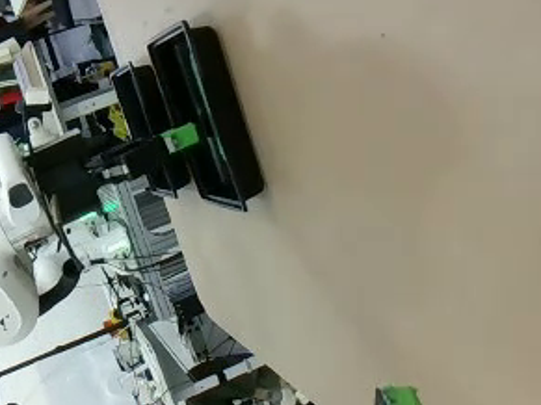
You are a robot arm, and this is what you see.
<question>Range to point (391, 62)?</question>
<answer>38.5cm.</answer>
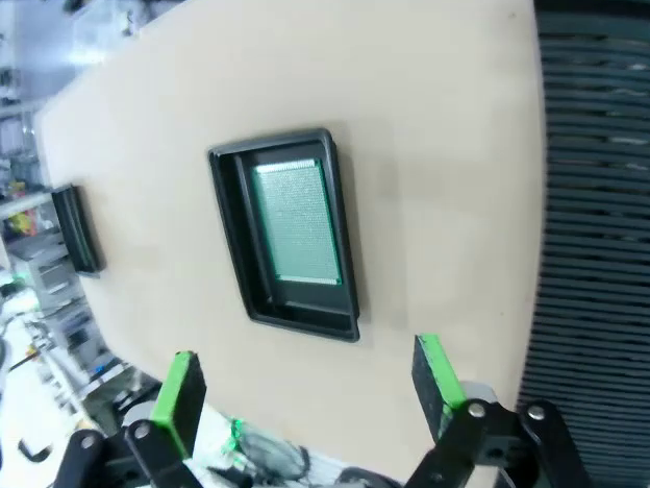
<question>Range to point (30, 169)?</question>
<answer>219.9cm.</answer>
